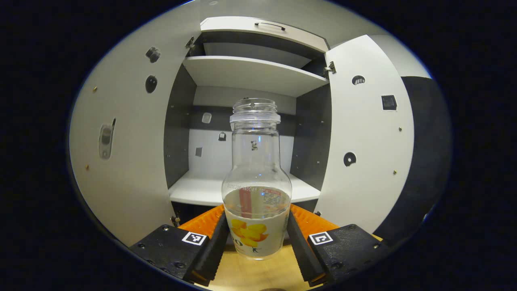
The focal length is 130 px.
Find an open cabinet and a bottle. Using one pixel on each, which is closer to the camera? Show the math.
Open cabinet: at (251, 72), depth ≈ 37.4 cm
Bottle: at (256, 182), depth ≈ 9.2 cm
Depths: 9.2 < 37.4
Closer: bottle
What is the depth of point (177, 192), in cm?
29.5
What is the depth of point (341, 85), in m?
0.29
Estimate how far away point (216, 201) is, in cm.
29.6
